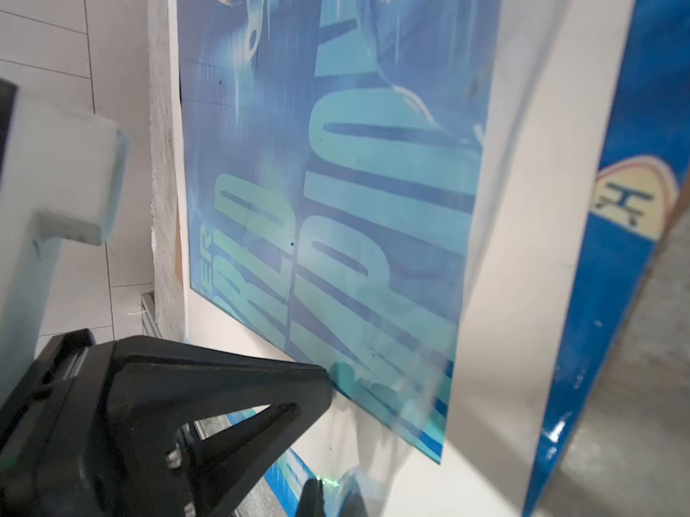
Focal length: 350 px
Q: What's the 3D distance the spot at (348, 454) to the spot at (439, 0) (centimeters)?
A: about 14.9 centimetres
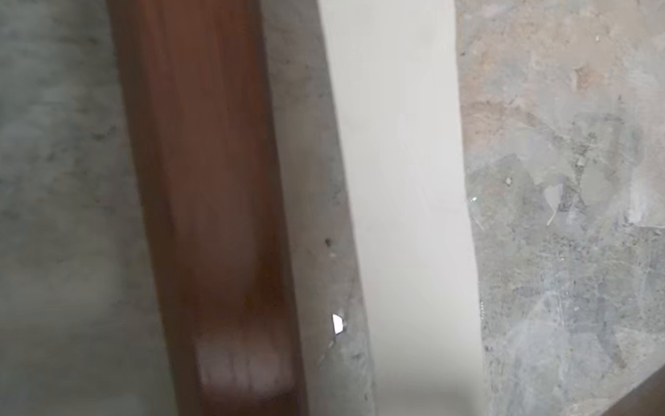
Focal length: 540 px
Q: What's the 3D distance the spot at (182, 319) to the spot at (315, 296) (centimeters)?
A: about 2.7 centimetres
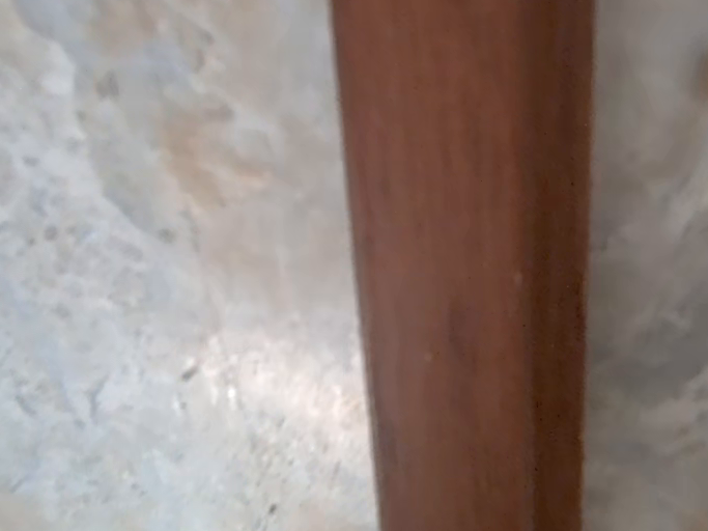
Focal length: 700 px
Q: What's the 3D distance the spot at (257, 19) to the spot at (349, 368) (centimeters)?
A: about 3.9 centimetres
